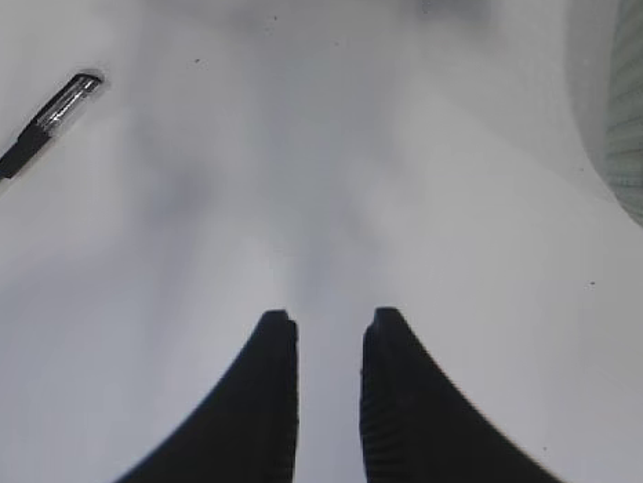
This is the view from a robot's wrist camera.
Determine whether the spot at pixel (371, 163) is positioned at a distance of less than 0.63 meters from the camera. yes
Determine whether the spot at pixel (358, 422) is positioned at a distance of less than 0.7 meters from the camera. yes
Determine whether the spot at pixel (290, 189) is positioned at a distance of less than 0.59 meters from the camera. yes
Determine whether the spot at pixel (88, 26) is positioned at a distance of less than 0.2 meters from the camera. no
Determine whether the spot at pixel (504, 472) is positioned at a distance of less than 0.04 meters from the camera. no
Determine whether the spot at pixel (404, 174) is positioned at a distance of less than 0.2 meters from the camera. no
